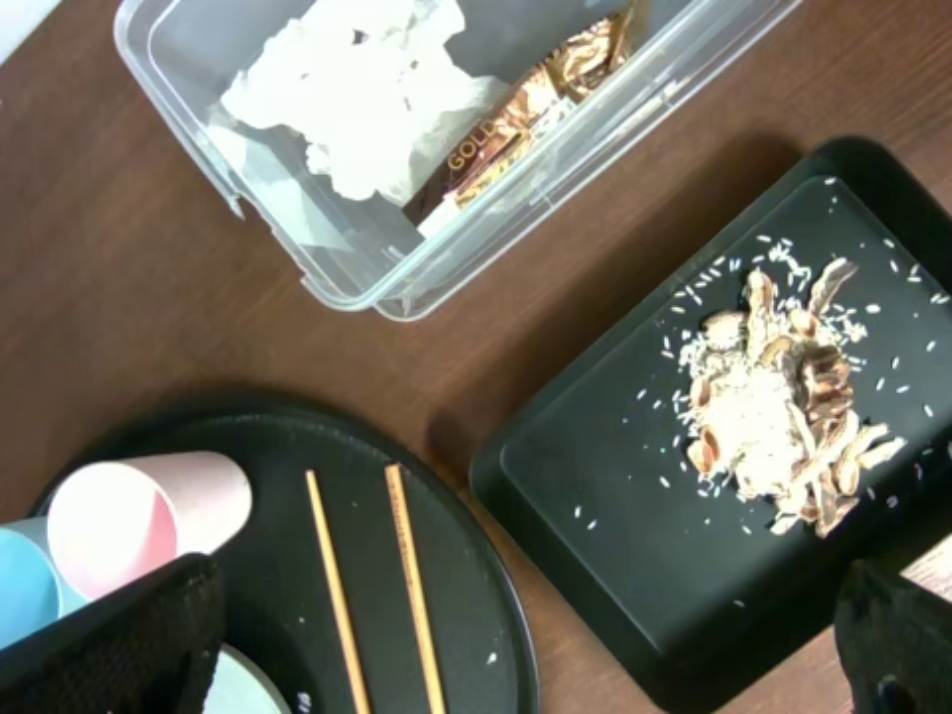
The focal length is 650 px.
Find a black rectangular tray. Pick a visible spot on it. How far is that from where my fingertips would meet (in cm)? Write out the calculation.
Where the fingertips would meet: pixel (524, 591), depth ≈ 9.5 cm
Black rectangular tray: pixel (701, 594), depth ≈ 36.9 cm
Ahead = object depth - fingertip depth = 36.9 - 9.5 = 27.4 cm
Right of the fingertips ≈ 10.1 cm
Down from the fingertips ≈ 10.2 cm
Total distance = sqrt(ahead^2 + right^2 + down^2) = sqrt(27.4^2 + 10.1^2 + 10.2^2) = 30.9 cm
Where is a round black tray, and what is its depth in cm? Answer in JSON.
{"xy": [282, 437], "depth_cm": 39.9}
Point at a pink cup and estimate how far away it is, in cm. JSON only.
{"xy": [149, 508], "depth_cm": 35.2}
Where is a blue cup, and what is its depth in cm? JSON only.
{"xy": [4, 594], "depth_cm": 37.1}
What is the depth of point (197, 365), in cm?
41.4
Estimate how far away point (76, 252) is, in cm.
42.8
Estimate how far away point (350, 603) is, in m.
0.40
